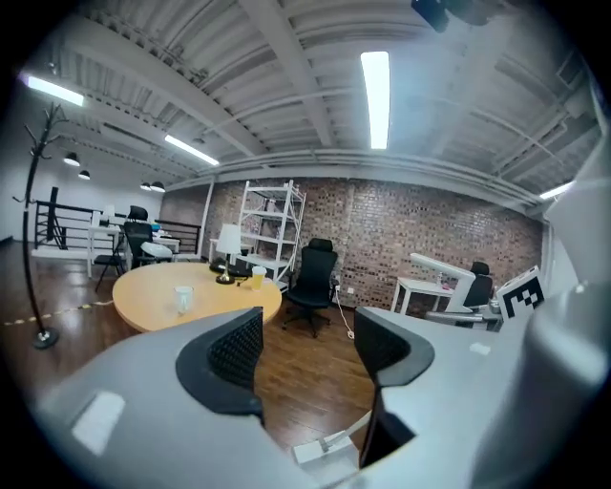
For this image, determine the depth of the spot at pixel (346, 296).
Around 2.36 m.

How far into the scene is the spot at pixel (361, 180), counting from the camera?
Roughly 2.39 m from the viewpoint.

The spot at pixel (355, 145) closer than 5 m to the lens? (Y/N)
Y

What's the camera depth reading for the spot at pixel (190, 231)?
3.76 m.

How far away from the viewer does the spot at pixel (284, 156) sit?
Around 2.53 m.

